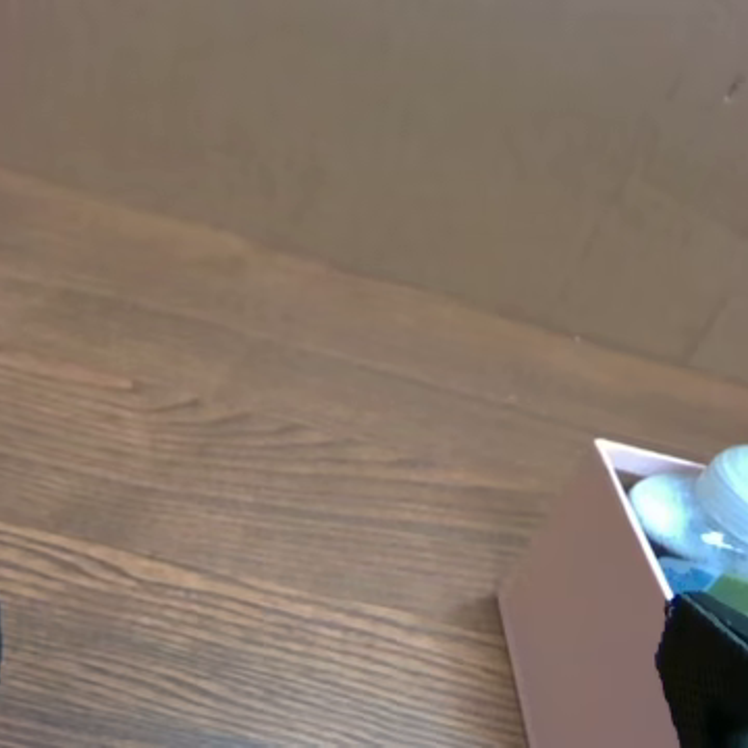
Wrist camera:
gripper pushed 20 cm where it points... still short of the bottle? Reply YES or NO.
NO

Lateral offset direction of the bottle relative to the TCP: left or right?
right

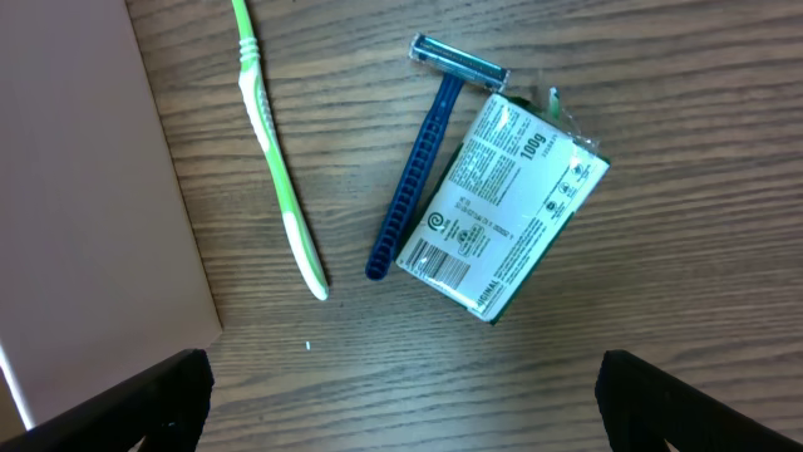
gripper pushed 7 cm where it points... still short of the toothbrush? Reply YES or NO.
YES

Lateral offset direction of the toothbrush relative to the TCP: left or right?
left

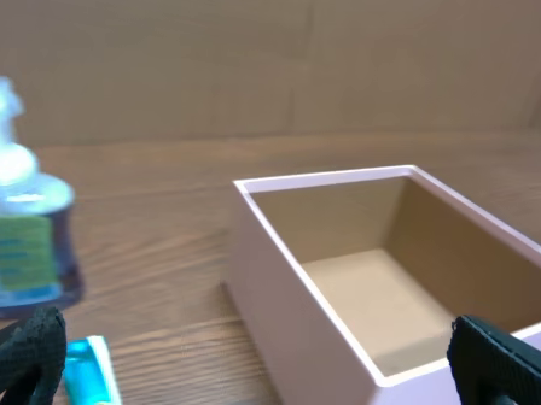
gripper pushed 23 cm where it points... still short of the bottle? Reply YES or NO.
NO

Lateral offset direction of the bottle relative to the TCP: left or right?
left

